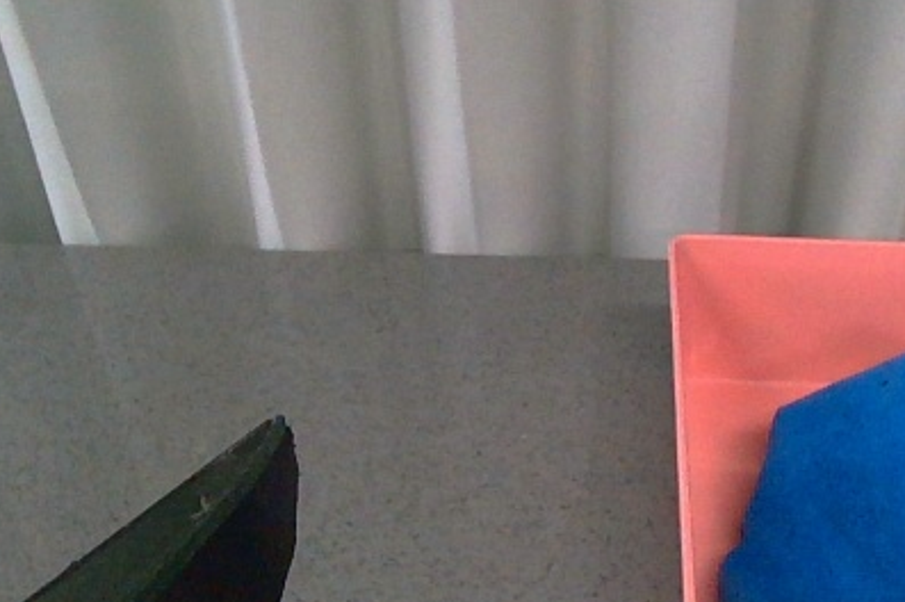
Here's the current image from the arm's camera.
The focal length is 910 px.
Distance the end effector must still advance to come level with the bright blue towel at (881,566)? 19.3cm
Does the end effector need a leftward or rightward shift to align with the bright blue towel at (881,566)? right
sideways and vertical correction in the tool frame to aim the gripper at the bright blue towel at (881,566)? 11.9cm to the right, 24.5cm down
